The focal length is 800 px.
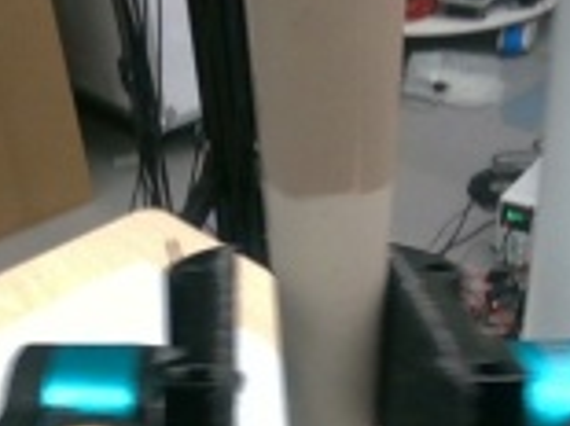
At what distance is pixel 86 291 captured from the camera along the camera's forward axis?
609mm

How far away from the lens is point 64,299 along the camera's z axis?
1.973 feet

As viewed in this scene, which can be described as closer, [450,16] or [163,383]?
[163,383]

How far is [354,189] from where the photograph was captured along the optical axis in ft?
0.29

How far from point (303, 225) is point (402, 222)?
73.67 inches

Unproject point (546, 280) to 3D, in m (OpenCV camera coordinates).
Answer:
(0.041, 0.011, 0.129)

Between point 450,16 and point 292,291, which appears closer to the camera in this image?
point 292,291

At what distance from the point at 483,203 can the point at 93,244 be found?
144.9cm

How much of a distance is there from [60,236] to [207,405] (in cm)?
194.8

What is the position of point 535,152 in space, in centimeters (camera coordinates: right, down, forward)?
(65.3, -15.5, 218.5)

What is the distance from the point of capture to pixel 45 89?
189.1cm

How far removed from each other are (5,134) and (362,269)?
1.90 metres

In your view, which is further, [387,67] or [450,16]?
[450,16]

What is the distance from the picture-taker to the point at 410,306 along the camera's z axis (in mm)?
93

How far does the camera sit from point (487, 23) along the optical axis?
2.66 meters

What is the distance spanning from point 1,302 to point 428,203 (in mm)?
1515

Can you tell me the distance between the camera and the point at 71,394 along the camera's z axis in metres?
0.08

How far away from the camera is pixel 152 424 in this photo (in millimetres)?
76

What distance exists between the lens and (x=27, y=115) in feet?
6.18

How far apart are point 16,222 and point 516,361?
200.3 cm

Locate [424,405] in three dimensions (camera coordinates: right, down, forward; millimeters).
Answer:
(15, 21, 87)
